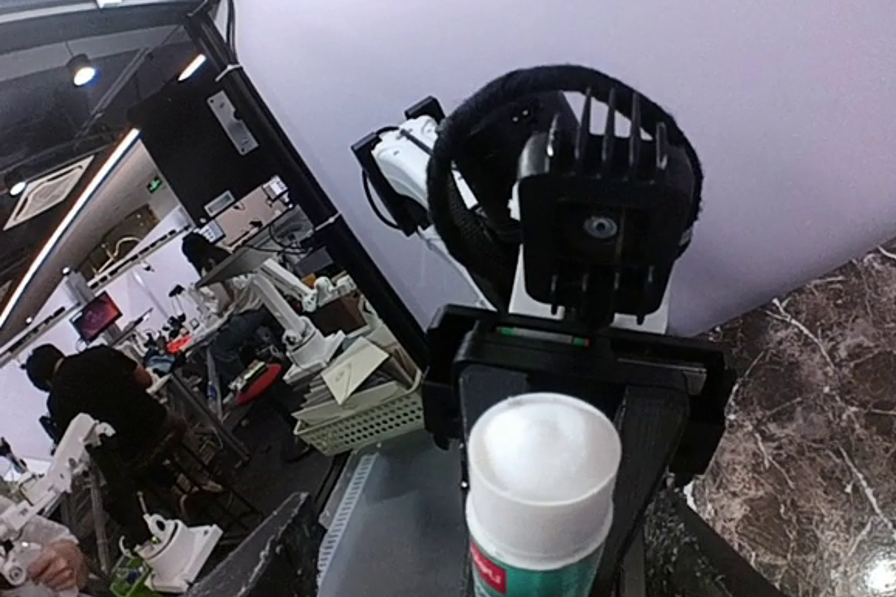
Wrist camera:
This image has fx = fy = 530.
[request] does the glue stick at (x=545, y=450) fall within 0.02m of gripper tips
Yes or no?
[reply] no
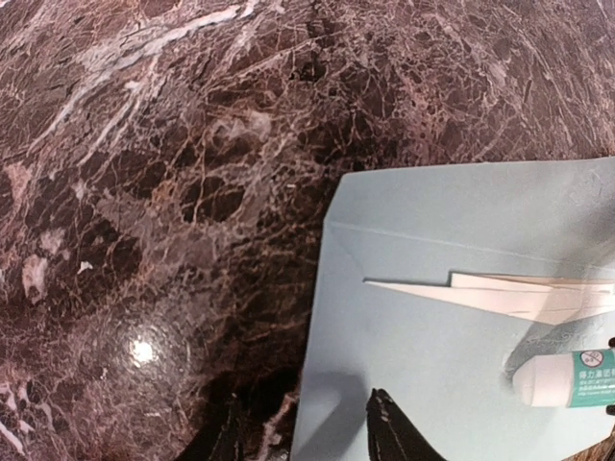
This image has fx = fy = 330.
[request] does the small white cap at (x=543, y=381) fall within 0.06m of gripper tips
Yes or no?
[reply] no
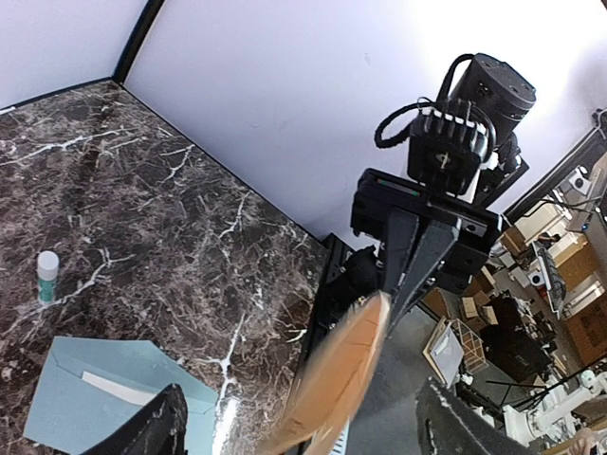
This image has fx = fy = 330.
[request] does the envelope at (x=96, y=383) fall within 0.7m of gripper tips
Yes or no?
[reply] yes
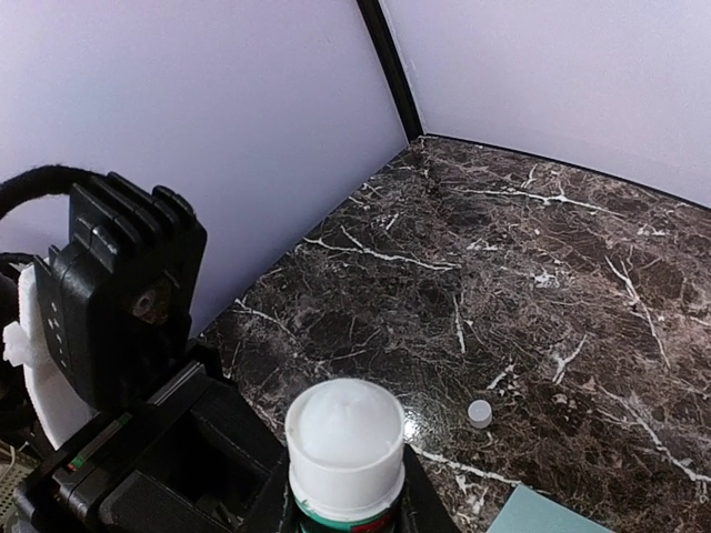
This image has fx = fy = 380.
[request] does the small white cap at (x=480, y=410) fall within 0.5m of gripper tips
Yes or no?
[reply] yes
